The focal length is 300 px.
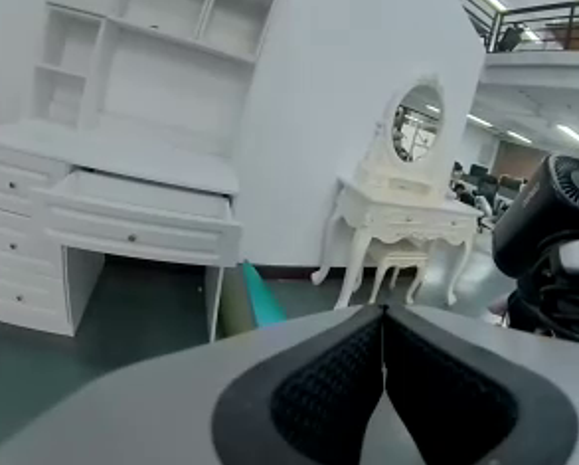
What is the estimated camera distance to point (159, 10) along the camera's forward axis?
123.1 centimetres

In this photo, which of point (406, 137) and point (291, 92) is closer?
point (291, 92)

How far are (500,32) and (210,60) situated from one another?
496.2 cm

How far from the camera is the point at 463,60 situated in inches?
67.29

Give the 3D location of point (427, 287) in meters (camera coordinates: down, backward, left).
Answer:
(0.471, -2.188, -1.039)

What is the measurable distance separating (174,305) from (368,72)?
1.707 m

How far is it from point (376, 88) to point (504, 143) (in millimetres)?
5562

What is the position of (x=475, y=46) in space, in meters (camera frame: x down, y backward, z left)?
(-1.405, -1.678, -1.378)

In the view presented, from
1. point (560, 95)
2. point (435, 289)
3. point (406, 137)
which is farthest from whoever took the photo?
point (560, 95)

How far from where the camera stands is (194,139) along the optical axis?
1.559m

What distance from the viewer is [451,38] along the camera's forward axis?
160.9 cm

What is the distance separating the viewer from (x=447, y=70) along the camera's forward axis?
1.720m

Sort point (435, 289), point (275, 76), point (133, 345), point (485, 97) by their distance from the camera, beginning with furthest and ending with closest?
1. point (485, 97)
2. point (435, 289)
3. point (275, 76)
4. point (133, 345)

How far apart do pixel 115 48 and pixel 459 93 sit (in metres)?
2.247

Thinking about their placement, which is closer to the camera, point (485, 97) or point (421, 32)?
point (421, 32)

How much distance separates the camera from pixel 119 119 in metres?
1.429

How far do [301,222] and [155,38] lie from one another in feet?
4.346

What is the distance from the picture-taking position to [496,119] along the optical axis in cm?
477.5

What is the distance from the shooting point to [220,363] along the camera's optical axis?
3.33 inches

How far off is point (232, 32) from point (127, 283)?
1.419 m

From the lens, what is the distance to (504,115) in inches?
182.60

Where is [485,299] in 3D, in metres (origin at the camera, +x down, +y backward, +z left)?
(0.628, -2.125, -1.531)

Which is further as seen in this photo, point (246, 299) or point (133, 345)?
point (246, 299)
